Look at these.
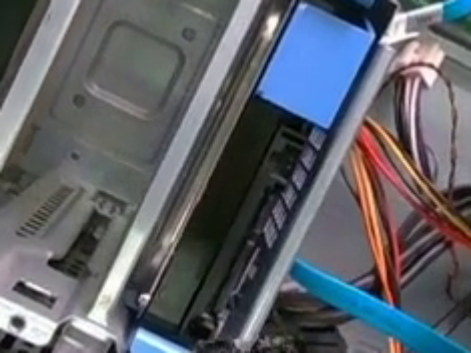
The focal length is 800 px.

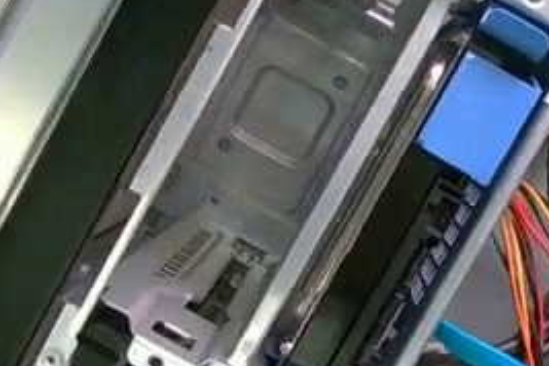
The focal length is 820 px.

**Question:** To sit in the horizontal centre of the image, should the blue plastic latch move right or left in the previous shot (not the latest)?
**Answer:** left

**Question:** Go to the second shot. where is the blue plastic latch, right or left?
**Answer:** right

